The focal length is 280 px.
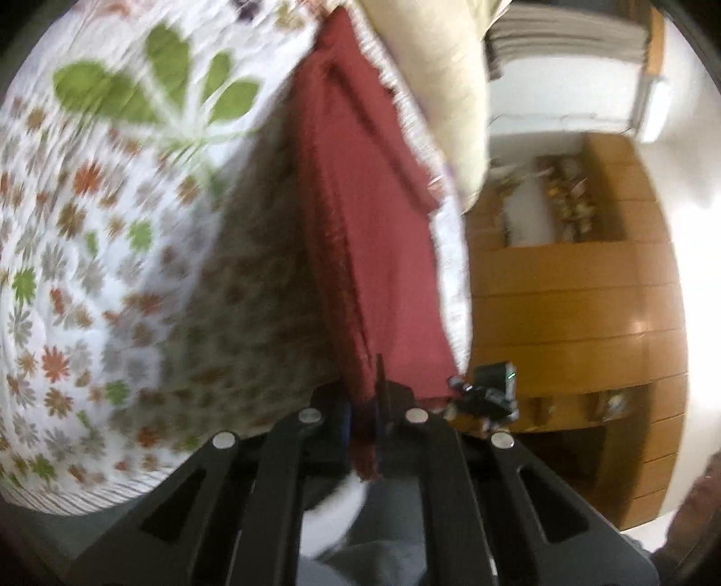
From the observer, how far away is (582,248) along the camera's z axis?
1.619m

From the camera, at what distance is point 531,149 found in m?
2.242

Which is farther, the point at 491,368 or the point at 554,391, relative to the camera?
the point at 554,391

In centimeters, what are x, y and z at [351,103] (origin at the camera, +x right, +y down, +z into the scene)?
(-1.2, -22.8, 26.8)

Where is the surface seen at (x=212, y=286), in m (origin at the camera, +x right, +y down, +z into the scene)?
(-0.070, -0.005, 0.117)

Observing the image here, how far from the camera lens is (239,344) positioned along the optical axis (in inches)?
5.35

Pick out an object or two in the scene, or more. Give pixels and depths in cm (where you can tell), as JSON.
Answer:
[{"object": "cream pillow", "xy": [446, 90], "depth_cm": 61.5}, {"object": "dark red cloth", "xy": [361, 235]}, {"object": "wooden cabinet", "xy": [577, 316], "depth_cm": 155.0}, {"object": "floral bedsheet", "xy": [90, 226]}]

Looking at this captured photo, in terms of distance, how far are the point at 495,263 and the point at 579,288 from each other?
2.356 ft

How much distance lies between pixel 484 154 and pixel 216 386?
1.225 meters

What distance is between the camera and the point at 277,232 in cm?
15.5

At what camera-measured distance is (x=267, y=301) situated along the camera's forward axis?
15.0 cm

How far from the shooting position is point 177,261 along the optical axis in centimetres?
9.8

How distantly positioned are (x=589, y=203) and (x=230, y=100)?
10.459 feet

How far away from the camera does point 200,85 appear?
87 millimetres

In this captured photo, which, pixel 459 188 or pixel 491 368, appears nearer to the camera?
pixel 491 368

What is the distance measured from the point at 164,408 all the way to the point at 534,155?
3.380m

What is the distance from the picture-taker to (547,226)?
230.0cm
